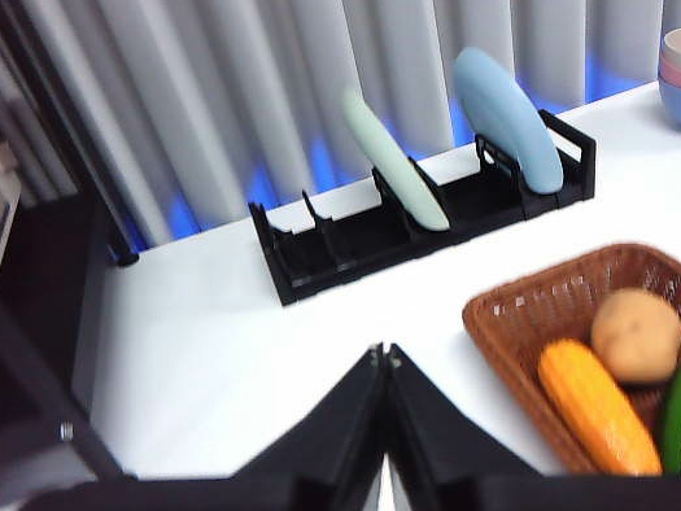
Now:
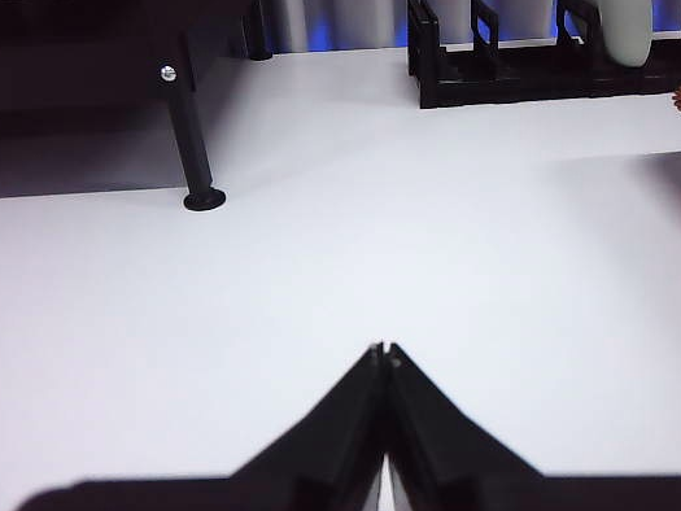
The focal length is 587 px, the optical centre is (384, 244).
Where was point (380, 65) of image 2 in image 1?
[240, 246]
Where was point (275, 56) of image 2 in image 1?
[142, 255]
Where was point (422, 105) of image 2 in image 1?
[282, 301]
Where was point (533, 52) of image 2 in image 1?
[367, 216]
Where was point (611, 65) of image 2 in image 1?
[424, 233]
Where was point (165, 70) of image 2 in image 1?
[62, 431]
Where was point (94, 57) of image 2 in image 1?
[0, 439]
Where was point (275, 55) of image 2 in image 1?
[141, 253]
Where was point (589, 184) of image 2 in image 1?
hidden
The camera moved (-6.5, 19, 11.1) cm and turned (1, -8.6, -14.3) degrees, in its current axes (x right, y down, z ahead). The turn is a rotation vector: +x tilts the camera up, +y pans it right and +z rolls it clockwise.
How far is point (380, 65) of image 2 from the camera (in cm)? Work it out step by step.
Same point in image 1: (240, 246)
Lens distortion: small
Corrected for the turn = (240, 246) rotated by (-1, 8.6, 14.3) degrees = (332, 232)
Parallax in y = 232 - 65 = 167 px
Pixels from centre = 232 - 244 = -12 px
Depth = (focal length * move down - pixels from centre * move ahead) / parallax = (587 * 19 - (-12) * 11.1) / 167 = (11153 - (-133.2)) / 167 = 11286.2 / 167 = 67.6 cm
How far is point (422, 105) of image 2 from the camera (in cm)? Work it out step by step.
Same point in image 1: (282, 301)
Lens distortion: small
Corrected for the turn = (282, 301) rotated by (-1, 8.6, 14.3) degrees = (358, 295)
Parallax in y = 295 - 105 = 190 px
Pixels from centre = 295 - 244 = 51 px
Depth = (focal length * move down - pixels from centre * move ahead) / parallax = (587 * 19 - 51 * 11.1) / 190 = (11153 - 566.1) / 190 = 10586.9 / 190 = 55.7 cm
